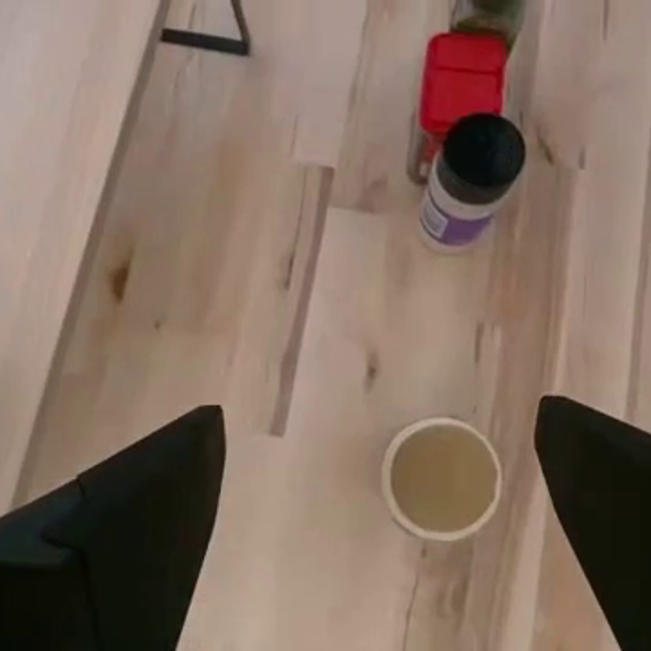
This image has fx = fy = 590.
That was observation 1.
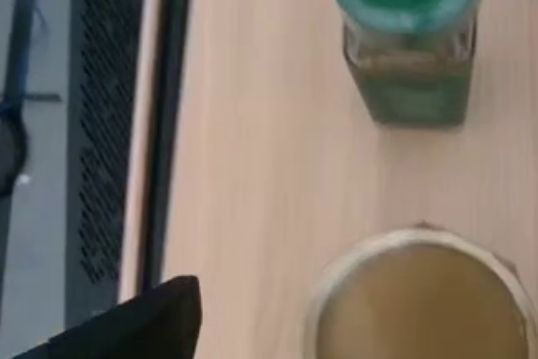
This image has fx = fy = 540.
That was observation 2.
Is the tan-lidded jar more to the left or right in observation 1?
Right
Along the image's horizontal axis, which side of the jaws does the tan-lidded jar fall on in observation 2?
Right
